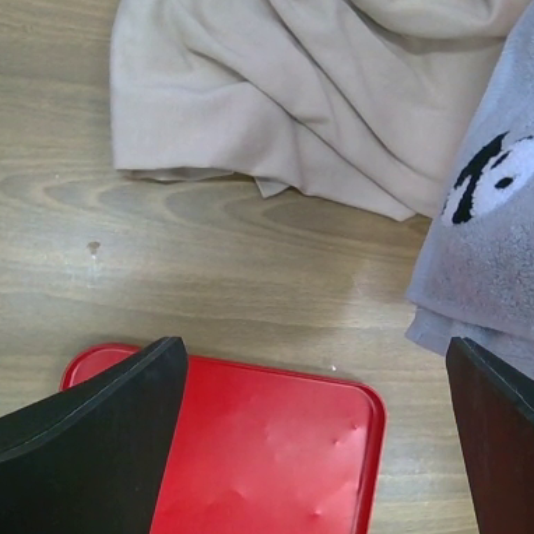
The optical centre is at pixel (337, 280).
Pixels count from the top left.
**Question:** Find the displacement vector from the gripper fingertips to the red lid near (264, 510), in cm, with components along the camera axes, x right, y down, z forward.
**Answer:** (-3.7, 11.8, 17.4)

